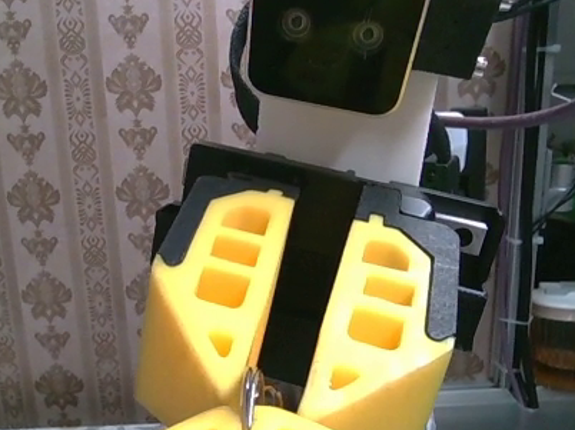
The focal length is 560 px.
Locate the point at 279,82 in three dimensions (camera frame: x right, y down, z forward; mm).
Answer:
(-2, -36, 154)

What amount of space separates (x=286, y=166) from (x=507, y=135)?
2.096ft

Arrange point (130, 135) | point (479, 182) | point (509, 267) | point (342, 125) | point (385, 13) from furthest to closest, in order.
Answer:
point (509, 267) > point (130, 135) > point (479, 182) > point (342, 125) > point (385, 13)

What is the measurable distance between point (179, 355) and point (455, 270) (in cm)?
6.6

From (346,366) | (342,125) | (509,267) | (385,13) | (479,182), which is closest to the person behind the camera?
(346,366)

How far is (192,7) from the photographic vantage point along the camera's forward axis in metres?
0.66

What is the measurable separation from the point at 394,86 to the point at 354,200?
3.2cm

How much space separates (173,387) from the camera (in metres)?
0.11

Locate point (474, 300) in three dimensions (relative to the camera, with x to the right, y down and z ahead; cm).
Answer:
(5.3, 2.5, 16.5)

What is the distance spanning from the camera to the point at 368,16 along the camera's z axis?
0.453 feet

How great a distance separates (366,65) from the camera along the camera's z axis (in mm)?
146

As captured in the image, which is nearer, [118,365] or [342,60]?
[342,60]

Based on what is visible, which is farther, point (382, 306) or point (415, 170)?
point (415, 170)

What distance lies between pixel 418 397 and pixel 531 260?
2.273ft

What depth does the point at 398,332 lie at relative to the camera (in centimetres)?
11.5

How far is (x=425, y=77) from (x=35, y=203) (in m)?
0.65

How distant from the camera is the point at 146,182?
69.8 centimetres

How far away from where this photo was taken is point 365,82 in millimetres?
149

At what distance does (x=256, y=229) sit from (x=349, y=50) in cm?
5.1

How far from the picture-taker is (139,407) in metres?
0.77

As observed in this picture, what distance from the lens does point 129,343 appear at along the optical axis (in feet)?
2.45

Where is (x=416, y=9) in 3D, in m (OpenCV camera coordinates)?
(0.030, -0.048, 0.135)

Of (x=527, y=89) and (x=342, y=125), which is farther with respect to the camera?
(x=527, y=89)
